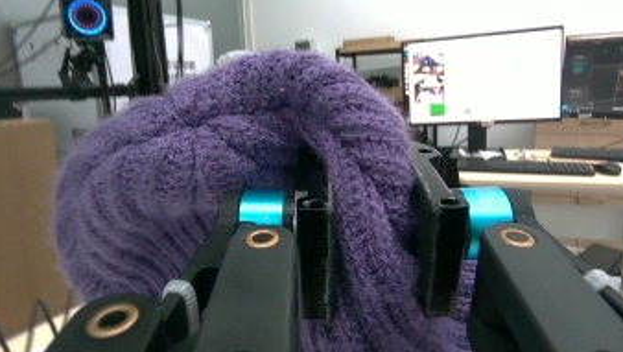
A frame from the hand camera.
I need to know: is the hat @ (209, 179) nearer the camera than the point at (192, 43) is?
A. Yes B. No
A
